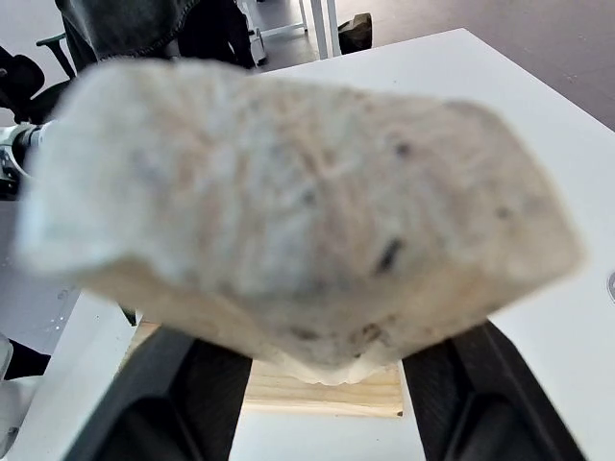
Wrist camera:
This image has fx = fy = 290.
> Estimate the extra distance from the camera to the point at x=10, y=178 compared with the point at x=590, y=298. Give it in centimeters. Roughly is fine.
I'd say 10 cm.
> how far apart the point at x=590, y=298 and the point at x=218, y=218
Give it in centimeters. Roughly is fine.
Around 31 cm, point to point.
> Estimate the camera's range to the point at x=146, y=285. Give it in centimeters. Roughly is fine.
Its depth is about 5 cm.
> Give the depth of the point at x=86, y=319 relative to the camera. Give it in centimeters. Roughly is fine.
Depth: 34 cm.
